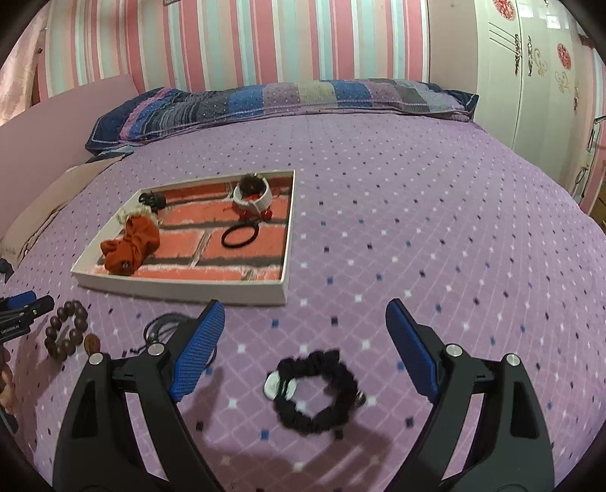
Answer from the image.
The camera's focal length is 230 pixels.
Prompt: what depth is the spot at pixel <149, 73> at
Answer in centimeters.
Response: 116.7

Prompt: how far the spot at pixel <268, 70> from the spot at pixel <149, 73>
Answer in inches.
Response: 38.4

